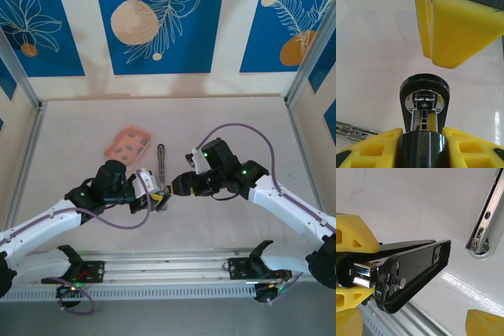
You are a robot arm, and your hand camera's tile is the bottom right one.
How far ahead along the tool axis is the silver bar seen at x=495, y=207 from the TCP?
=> 14.4 cm from the fingertips.
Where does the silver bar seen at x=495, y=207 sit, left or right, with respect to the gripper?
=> For the silver bar seen at x=495, y=207, it's right.
